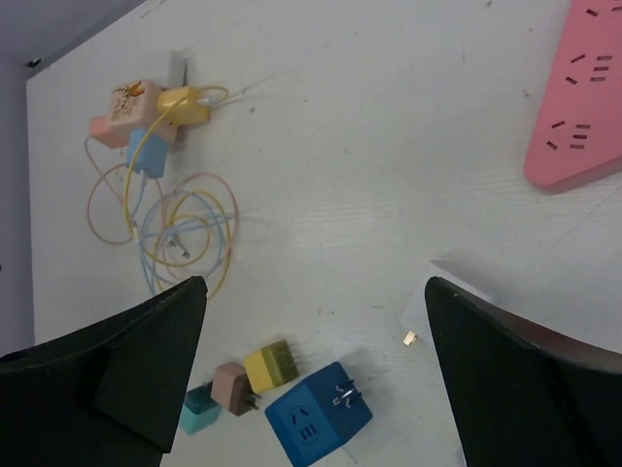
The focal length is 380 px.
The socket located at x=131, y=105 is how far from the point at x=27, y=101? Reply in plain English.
Approximately 47.9 cm.

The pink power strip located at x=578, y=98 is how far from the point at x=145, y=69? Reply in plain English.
Approximately 45.6 cm.

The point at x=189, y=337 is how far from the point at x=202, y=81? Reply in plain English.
Approximately 42.0 cm.

